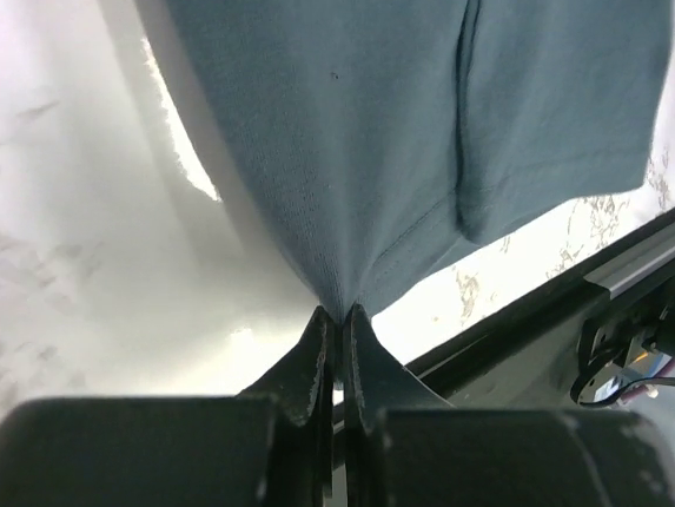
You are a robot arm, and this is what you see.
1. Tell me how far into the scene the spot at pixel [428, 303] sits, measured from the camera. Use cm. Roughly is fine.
20 cm.
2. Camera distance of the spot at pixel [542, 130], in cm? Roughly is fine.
20 cm.
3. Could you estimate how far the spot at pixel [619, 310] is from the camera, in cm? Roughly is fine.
30 cm.
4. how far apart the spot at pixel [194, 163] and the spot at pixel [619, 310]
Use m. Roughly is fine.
0.29 m.
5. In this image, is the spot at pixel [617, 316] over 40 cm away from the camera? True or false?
False.
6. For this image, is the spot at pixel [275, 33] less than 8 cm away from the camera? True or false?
False.
